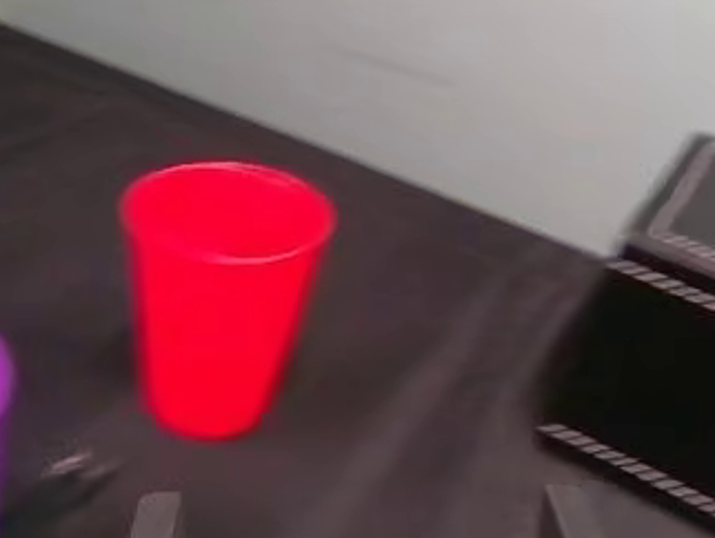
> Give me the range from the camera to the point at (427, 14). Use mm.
Its depth is about 767 mm.
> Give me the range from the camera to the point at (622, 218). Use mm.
Its depth is about 762 mm.
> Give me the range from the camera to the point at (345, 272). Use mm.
Its depth is about 417 mm.
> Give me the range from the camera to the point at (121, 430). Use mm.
Its depth is about 303 mm.
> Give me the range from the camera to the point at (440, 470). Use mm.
Its depth is about 318 mm.
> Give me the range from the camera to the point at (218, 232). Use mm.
Its depth is about 321 mm.
